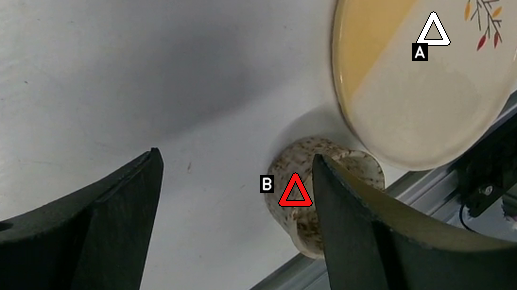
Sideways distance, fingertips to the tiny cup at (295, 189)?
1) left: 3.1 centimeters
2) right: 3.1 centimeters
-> 2
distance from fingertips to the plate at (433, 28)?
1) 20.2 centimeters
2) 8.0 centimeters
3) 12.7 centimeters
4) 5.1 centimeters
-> 1
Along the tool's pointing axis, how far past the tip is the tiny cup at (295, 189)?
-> 2.2 centimeters
